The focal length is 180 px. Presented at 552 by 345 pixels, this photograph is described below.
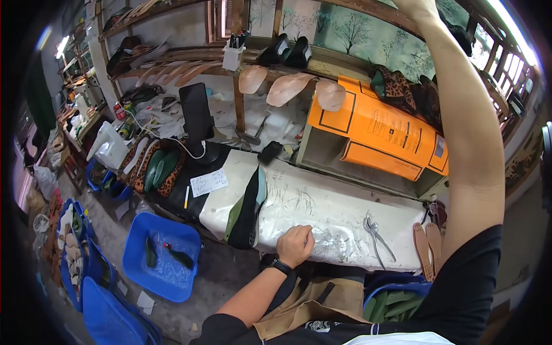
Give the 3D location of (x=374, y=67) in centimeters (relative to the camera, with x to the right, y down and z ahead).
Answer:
(32.3, -35.7, 49.5)

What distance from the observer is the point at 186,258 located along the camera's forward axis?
38.26 inches

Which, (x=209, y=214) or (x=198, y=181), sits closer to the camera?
(x=209, y=214)

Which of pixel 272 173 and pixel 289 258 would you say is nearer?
pixel 289 258

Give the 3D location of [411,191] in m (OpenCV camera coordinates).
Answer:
(0.548, 0.100, 0.614)

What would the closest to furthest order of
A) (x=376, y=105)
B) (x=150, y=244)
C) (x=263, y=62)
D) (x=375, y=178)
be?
(x=376, y=105) < (x=263, y=62) < (x=375, y=178) < (x=150, y=244)

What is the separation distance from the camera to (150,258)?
2.883 ft

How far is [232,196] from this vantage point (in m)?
0.553

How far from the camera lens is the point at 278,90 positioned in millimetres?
389

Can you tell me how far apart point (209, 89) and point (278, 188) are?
0.668 meters

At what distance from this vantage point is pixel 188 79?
379 millimetres

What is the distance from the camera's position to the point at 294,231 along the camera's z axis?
1.465ft

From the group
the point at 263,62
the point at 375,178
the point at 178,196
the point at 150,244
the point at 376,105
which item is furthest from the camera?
the point at 150,244

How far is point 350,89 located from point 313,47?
298 millimetres

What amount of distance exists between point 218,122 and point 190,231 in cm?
77.4

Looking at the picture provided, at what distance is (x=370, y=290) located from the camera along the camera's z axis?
593 millimetres

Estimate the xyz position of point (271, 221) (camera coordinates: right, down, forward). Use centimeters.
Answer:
(-3.7, 16.1, 51.4)

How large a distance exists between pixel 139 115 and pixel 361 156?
1043 millimetres

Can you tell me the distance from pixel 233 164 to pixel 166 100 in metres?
0.648

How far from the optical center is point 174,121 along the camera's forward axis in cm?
72.1

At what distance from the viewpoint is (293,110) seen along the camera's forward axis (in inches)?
27.40

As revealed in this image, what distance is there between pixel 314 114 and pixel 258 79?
0.177 metres

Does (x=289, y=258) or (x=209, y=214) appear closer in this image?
(x=289, y=258)
